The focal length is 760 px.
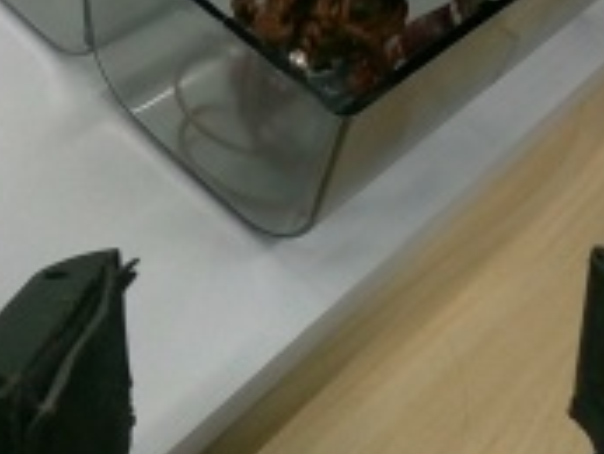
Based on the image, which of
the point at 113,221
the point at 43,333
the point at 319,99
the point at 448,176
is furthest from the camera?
the point at 448,176

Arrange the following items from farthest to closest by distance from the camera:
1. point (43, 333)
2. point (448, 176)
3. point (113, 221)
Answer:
point (448, 176)
point (113, 221)
point (43, 333)

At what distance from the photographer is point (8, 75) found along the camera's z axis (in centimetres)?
16.4

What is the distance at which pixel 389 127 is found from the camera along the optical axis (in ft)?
0.42

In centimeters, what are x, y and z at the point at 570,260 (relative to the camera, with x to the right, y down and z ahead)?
(6.7, 0.8, 18.8)

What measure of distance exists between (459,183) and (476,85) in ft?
0.07

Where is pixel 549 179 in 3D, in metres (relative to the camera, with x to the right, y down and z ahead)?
(0.065, -0.012, 0.201)

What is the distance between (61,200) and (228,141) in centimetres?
3.7

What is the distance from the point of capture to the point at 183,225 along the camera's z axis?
0.493 ft

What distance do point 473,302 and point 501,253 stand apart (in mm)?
17

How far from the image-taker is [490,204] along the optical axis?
0.19 meters

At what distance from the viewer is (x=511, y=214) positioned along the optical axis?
192mm

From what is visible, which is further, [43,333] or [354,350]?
[354,350]

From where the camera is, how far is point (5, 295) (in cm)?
13.6

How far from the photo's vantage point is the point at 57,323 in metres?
0.08

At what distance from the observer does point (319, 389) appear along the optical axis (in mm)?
156

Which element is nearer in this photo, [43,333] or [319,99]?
[43,333]

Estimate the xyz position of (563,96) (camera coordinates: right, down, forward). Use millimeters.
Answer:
(66, -33, 191)

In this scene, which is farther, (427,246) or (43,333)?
(427,246)

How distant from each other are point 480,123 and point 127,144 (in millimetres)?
82

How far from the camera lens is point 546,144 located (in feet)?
0.66

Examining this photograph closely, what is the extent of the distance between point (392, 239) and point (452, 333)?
2.9 cm

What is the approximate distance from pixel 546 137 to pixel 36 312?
0.15 metres
